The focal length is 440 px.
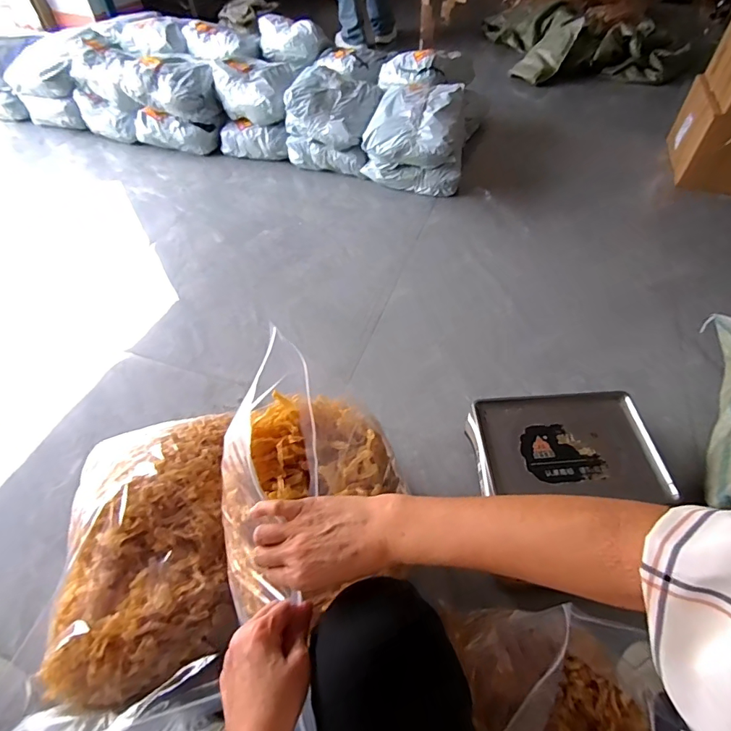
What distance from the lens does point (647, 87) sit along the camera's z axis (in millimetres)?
2141

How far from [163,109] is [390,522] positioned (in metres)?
1.765

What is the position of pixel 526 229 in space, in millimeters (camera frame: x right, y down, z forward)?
(537, -452, 1417)

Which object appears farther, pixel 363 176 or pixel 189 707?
pixel 363 176

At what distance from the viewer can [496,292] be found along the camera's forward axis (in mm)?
1249

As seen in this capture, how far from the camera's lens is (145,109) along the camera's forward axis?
161.4 cm

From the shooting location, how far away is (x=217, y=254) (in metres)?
1.355

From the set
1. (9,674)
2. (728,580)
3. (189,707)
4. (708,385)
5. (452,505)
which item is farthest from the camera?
(708,385)

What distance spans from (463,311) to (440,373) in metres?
0.225

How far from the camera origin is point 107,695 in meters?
0.599

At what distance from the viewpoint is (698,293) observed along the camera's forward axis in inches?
47.21

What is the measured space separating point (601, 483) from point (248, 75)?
5.406 ft

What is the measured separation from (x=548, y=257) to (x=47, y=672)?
141.6cm

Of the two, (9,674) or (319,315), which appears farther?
(319,315)

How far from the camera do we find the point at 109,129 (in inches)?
68.15

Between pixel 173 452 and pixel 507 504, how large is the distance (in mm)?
582

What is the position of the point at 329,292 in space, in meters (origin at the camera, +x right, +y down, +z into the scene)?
(-0.099, -0.207, 1.248)

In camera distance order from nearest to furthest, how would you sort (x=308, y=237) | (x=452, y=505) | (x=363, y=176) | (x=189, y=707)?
(x=452, y=505)
(x=189, y=707)
(x=308, y=237)
(x=363, y=176)

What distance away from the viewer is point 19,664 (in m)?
0.716

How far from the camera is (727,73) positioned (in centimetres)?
145.2

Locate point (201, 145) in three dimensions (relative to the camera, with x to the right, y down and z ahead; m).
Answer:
(-0.612, -0.827, 1.666)

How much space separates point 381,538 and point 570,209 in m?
1.456

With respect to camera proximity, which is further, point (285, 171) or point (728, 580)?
point (285, 171)
